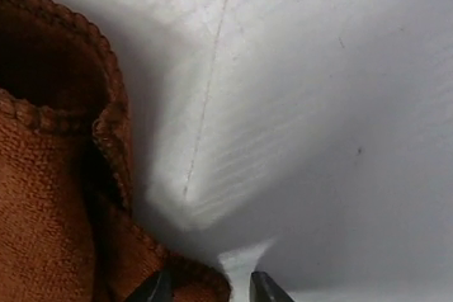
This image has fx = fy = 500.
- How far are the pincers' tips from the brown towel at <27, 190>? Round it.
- about 6 centimeters
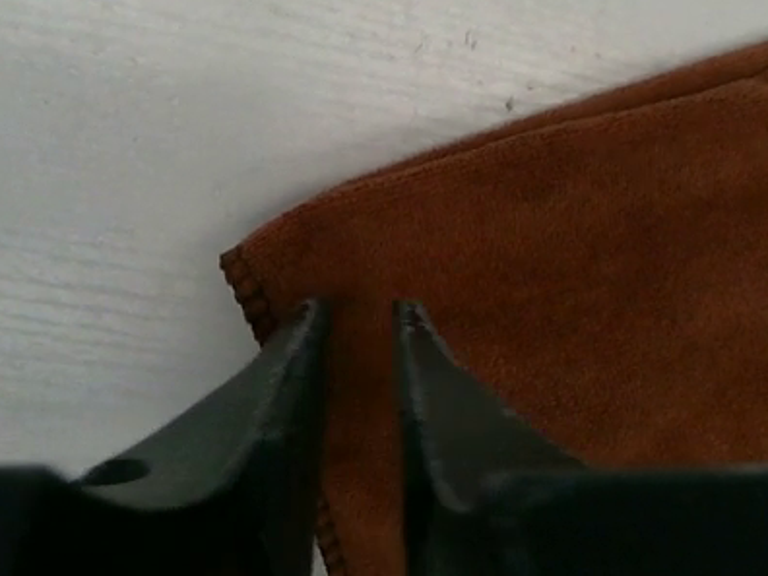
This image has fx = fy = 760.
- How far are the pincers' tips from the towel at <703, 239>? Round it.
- about 9 centimeters
